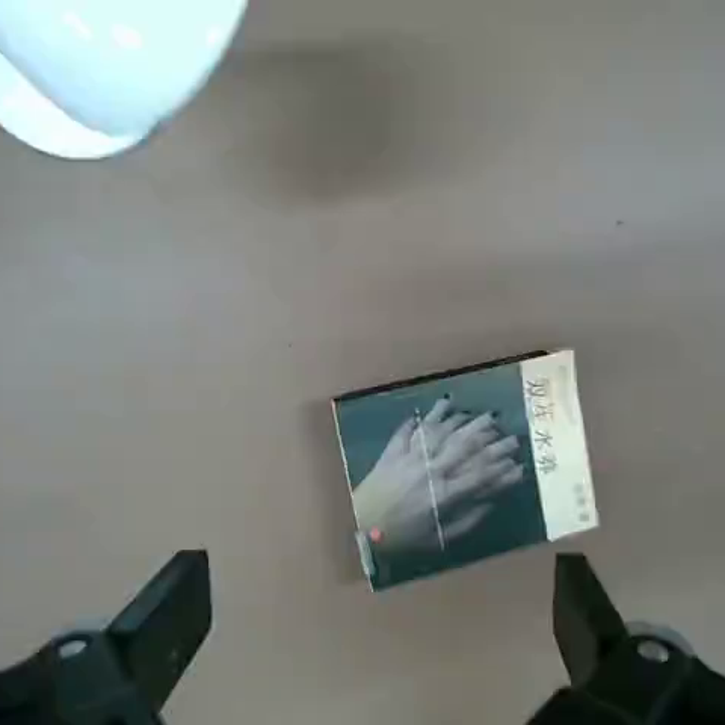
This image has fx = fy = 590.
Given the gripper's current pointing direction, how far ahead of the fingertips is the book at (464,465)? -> ~33 cm.
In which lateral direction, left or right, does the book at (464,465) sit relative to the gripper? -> Right.
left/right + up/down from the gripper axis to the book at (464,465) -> Right 4 cm, down 7 cm.
